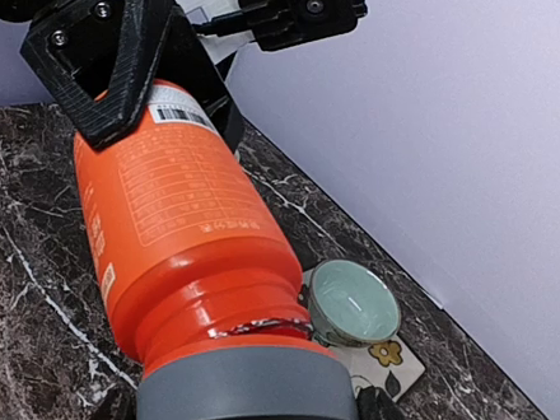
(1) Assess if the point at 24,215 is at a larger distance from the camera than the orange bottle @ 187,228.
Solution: yep
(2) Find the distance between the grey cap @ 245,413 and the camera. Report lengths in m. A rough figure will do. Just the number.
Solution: 0.07
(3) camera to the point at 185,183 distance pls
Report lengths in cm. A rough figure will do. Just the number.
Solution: 11
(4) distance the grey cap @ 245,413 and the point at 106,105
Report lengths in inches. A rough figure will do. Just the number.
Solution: 4
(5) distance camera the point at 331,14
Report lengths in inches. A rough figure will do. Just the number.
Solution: 7
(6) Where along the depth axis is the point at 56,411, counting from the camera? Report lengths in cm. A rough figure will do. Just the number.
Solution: 31
